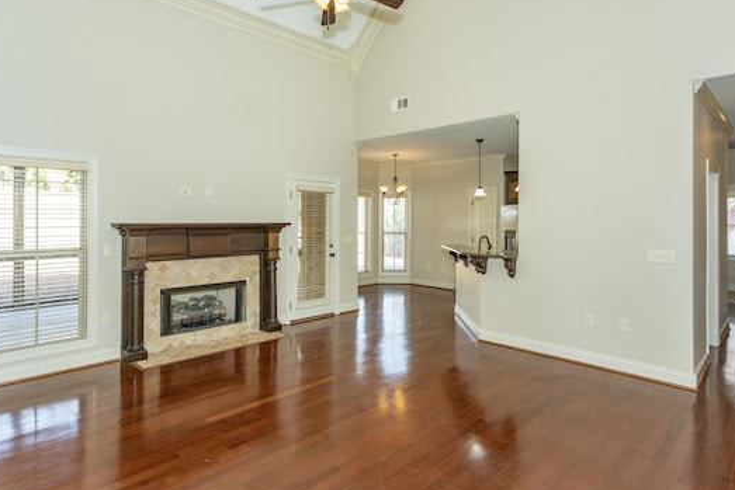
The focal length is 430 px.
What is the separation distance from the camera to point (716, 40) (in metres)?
3.44

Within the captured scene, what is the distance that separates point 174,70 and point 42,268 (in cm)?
252

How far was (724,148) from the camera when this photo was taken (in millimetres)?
5417

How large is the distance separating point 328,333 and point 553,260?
293 centimetres

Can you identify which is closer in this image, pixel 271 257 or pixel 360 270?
pixel 271 257

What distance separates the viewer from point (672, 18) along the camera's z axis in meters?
3.63

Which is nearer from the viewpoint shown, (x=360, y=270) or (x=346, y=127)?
(x=346, y=127)

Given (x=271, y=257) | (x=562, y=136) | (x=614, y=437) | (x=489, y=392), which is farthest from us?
(x=271, y=257)

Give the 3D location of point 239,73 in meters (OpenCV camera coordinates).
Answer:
(-1.65, -2.23, 5.52)

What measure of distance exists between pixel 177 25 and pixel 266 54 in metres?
1.15

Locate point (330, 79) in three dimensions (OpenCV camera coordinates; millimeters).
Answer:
(-551, -2553, 6487)

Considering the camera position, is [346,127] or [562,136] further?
[346,127]

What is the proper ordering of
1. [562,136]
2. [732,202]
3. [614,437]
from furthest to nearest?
[732,202], [562,136], [614,437]

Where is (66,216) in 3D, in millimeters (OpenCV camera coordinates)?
(-2982, -288, 4384)

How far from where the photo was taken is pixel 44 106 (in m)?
4.16

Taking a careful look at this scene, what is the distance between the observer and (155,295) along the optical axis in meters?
4.94

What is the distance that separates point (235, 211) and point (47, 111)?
2.15m

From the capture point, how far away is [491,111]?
5.00m

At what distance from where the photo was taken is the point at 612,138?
13.4ft

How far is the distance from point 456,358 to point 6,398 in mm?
4074

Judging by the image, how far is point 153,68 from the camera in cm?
481

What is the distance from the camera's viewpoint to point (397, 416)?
10.9ft

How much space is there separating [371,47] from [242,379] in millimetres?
5012
